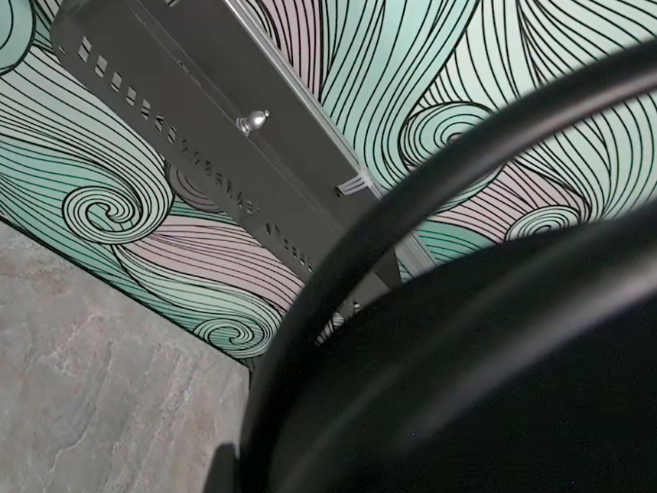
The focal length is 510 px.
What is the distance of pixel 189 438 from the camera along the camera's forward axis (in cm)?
76.5

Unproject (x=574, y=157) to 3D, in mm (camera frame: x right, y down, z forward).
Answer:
(276, -100, 637)

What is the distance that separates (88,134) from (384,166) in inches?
13.46

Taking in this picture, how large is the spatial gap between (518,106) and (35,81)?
21.04 inches

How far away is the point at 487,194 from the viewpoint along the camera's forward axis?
67.3 cm

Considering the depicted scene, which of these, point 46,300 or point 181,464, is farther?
point 181,464

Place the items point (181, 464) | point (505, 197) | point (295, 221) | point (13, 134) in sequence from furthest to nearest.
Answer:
1. point (181, 464)
2. point (505, 197)
3. point (13, 134)
4. point (295, 221)

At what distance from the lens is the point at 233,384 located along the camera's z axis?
2.944 feet

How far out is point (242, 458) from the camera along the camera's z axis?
0.09 meters

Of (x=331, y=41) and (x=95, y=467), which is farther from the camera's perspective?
(x=95, y=467)

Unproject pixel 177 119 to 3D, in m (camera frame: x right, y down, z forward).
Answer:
(-0.103, -0.080, 0.329)

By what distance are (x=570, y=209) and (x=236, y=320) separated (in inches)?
19.92

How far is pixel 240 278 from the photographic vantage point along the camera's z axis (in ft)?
2.54

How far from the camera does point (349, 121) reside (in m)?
0.56

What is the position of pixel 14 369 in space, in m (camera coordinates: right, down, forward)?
(-0.349, 0.127, 0.543)

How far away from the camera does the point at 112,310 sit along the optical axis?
69.6cm

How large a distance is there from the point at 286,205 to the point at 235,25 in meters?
0.15

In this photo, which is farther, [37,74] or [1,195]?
[1,195]

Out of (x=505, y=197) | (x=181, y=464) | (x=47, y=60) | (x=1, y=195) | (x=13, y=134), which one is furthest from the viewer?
(x=181, y=464)

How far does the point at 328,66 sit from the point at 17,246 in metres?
0.42

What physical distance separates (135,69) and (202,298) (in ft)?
1.78

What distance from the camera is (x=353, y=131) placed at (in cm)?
56.9

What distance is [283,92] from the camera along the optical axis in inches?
18.46
